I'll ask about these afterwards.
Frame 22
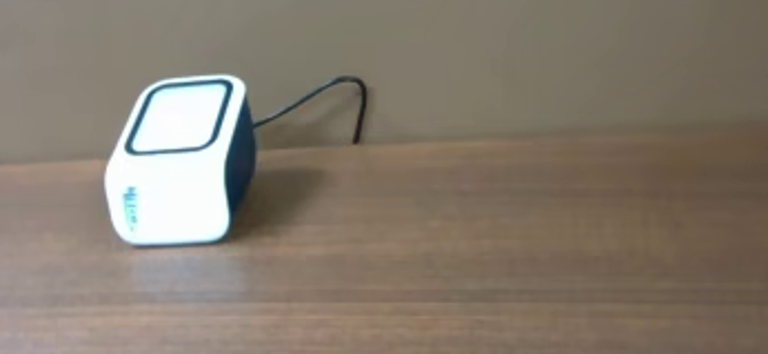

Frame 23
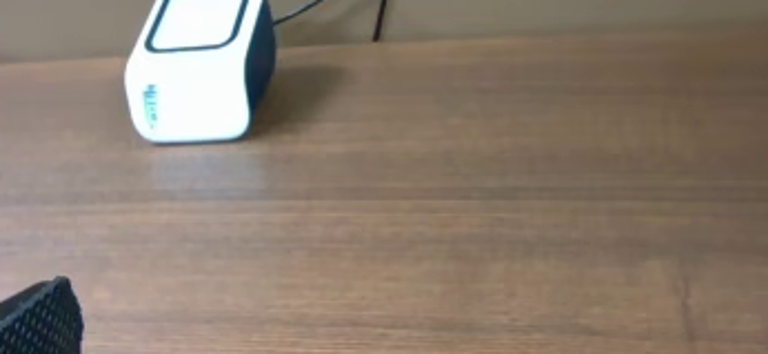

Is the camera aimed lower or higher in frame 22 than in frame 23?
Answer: higher
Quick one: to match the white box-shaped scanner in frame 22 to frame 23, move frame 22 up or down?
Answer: up
